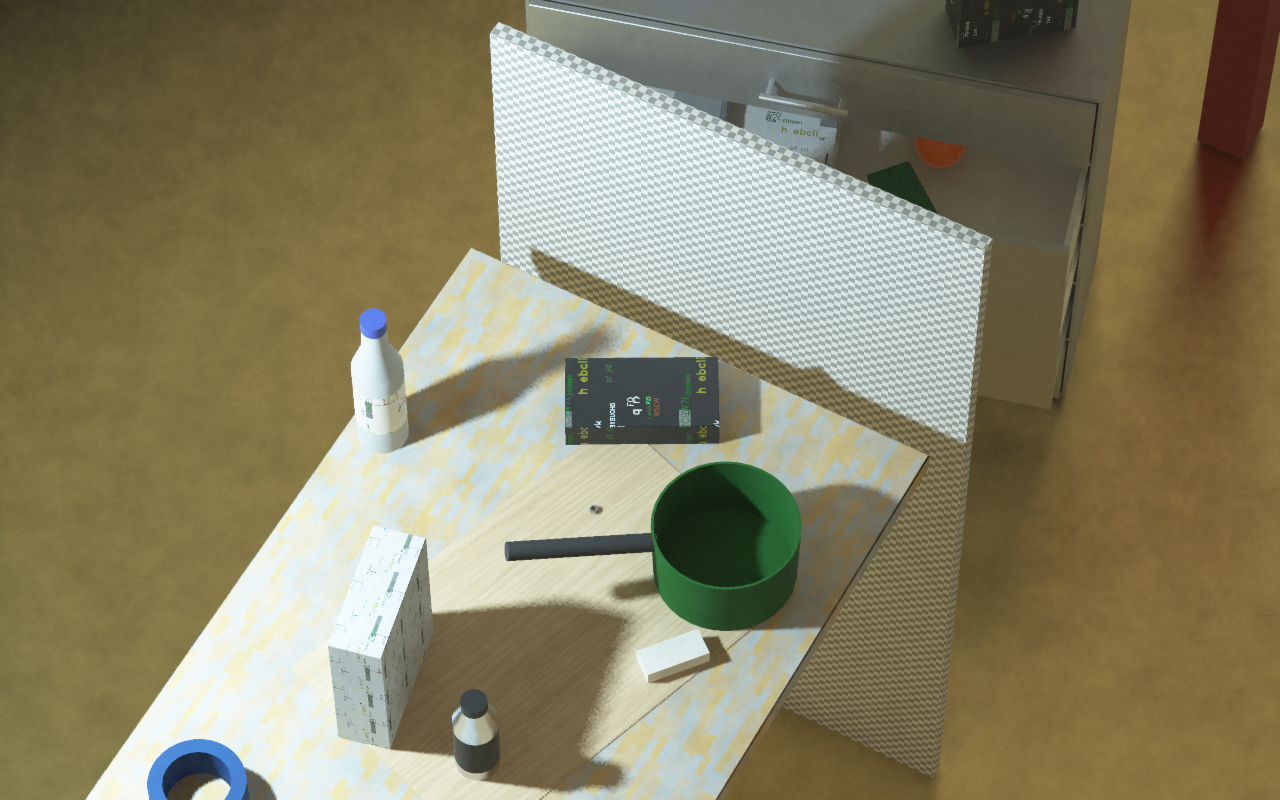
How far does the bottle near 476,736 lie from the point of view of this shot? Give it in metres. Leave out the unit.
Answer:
5.17
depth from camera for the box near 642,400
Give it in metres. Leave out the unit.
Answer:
5.48
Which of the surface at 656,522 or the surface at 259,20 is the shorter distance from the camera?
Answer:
surface at 656,522
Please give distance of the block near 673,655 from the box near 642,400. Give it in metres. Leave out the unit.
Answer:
0.33
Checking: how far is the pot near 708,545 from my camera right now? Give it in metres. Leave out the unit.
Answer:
5.41
